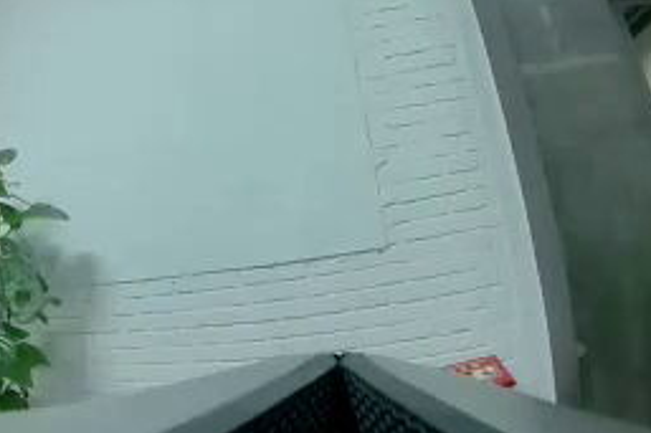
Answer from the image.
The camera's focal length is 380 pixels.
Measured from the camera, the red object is 977mm away.
